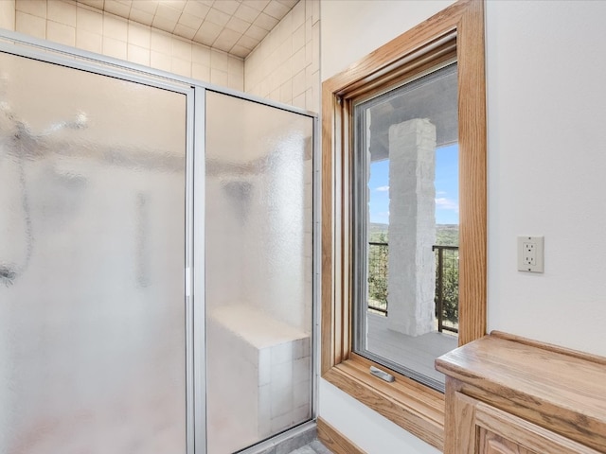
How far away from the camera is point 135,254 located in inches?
48.6

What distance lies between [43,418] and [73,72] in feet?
4.03

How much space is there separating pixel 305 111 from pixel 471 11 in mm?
870

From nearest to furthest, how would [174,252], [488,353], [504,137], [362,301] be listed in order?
[488,353] → [504,137] → [174,252] → [362,301]

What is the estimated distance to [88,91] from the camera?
3.75 feet

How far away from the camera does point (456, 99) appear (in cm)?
127

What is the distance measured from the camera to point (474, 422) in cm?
71

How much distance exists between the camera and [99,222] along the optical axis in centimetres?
117

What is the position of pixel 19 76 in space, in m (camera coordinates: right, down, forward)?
(-0.95, -0.50, 1.04)

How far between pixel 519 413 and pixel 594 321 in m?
0.41

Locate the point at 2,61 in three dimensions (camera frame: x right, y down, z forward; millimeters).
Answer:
(-980, -542, 1016)

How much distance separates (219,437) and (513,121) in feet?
5.71

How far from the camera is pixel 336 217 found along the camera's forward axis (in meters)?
1.68

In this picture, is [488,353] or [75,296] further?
[75,296]

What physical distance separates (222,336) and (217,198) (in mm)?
634

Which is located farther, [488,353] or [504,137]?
[504,137]

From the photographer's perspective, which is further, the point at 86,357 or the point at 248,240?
the point at 248,240

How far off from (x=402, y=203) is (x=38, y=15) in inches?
98.5

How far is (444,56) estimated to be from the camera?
127 cm

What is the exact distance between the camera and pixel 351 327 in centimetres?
172

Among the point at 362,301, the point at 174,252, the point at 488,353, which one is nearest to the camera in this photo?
the point at 488,353

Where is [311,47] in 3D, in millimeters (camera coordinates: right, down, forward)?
(54, -1072, 1861)

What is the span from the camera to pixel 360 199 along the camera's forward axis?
67.4 inches
